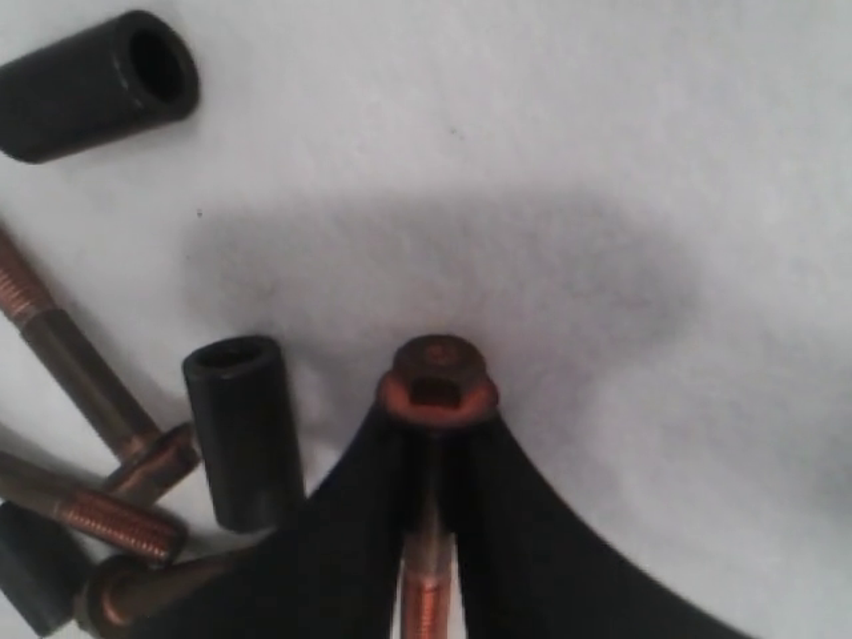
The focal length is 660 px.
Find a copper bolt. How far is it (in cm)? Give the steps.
Location: (439, 386)
Edge pixels: (381, 382), (491, 382)
Size in pixels = 491 − 381 = 110 px
Real size ≈ 1.8 cm
Distance from the camera = focal length × real size / size in pixels = 660 × 1.8 / 110 = 10.8 cm
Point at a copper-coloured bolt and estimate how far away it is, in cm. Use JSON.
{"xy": [143, 533], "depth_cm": 13.9}
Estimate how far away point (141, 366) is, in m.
0.128
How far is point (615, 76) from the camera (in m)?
0.087
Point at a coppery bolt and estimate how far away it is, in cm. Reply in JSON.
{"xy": [125, 591], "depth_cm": 14.5}
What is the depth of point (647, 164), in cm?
9.0
